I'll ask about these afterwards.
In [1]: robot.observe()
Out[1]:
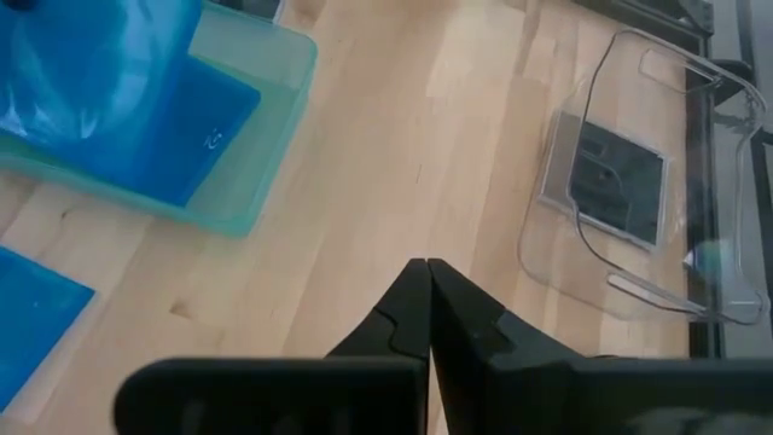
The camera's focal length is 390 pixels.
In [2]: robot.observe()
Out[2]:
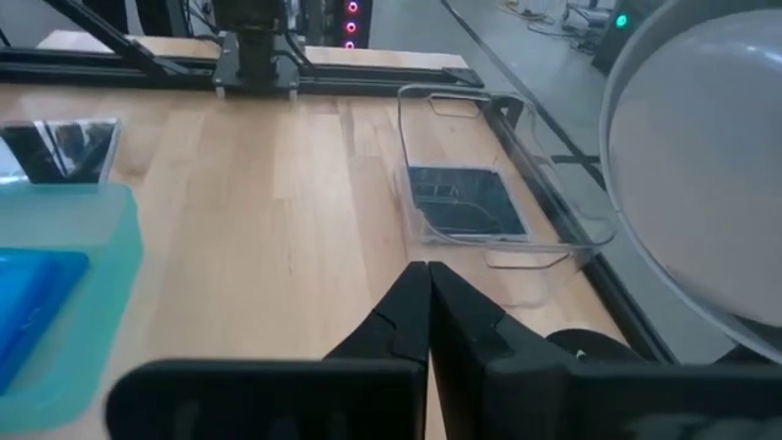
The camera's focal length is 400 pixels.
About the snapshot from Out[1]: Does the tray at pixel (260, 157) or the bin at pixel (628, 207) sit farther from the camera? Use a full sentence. Of the tray at pixel (260, 157) and the bin at pixel (628, 207), the camera is farther from the bin.
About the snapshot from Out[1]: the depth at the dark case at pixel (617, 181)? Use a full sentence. Seen from the camera, the dark case at pixel (617, 181) lies at a depth of 444 mm.
